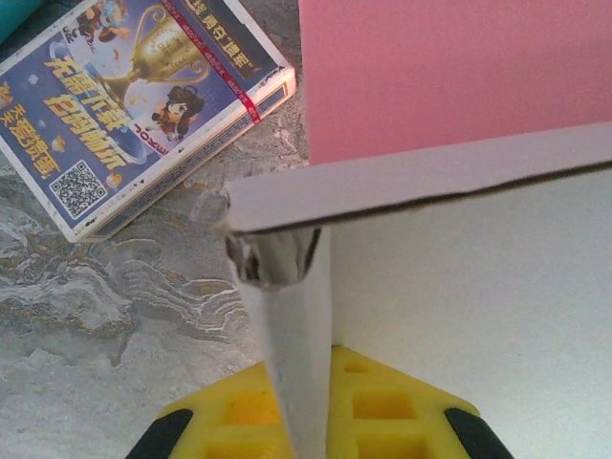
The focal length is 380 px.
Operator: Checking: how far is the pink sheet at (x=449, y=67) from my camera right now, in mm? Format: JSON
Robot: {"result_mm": 110}
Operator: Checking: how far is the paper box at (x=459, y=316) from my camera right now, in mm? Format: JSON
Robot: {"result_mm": 112}
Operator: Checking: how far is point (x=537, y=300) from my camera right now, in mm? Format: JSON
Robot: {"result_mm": 116}
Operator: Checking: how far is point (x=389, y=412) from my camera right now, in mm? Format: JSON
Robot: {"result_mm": 71}
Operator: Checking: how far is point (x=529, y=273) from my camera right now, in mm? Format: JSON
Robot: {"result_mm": 111}
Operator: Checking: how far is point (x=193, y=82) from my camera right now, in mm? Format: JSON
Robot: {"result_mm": 116}
